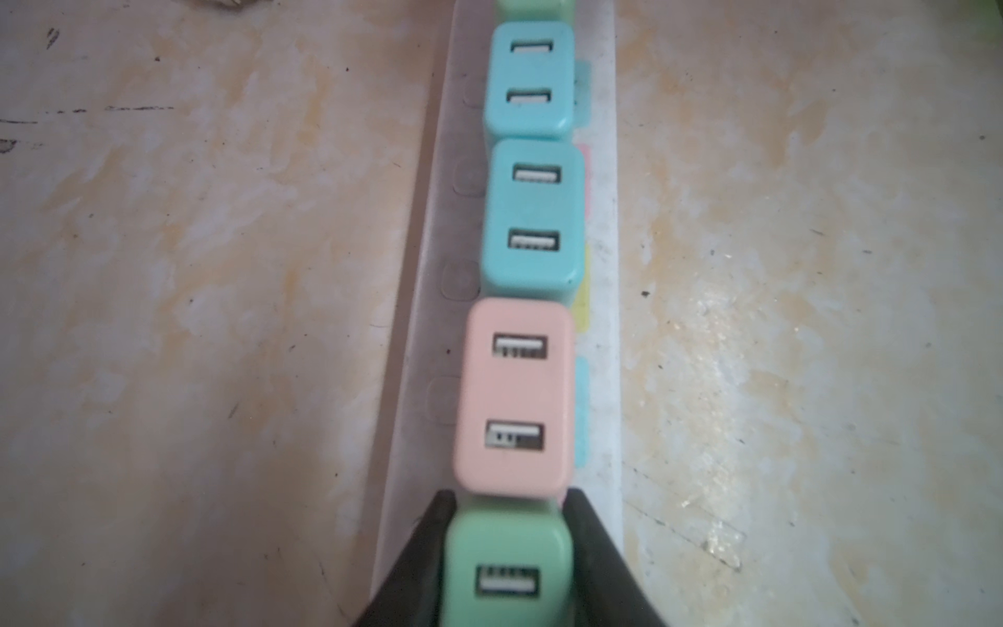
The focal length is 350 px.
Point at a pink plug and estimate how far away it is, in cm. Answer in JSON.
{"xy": [516, 396], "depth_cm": 7.3}
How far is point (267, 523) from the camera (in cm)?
14.2
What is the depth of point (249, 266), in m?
0.173
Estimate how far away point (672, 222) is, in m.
0.169
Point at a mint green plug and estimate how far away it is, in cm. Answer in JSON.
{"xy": [507, 570], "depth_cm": 6.9}
